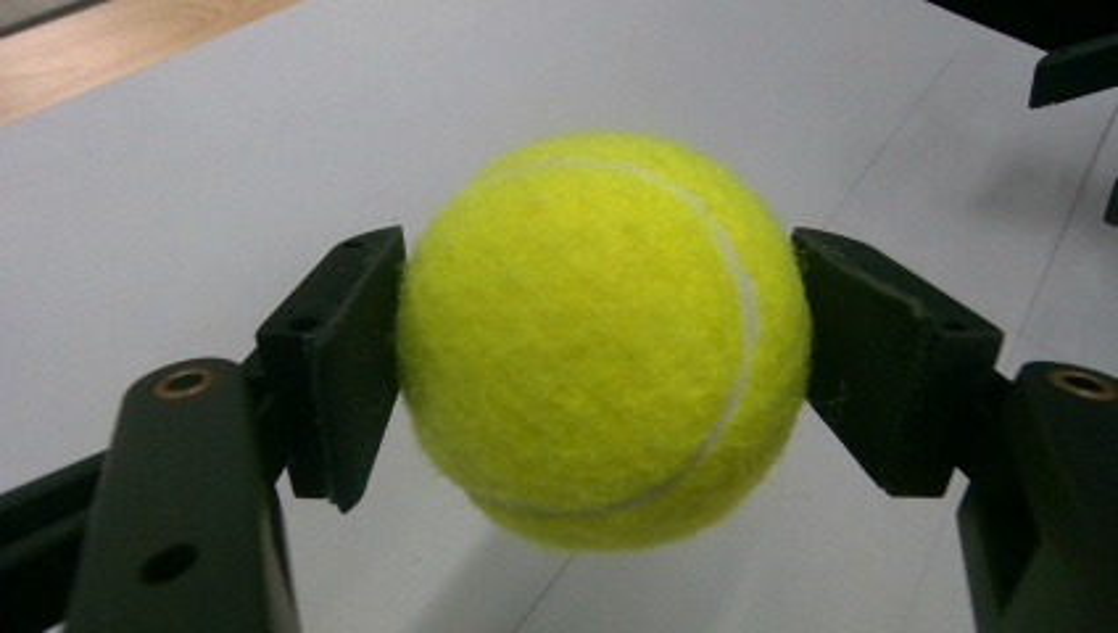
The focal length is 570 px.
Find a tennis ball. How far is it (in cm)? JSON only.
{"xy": [602, 328], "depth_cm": 7.9}
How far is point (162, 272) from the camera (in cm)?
21.8
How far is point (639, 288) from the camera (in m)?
0.080
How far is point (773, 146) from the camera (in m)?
0.298
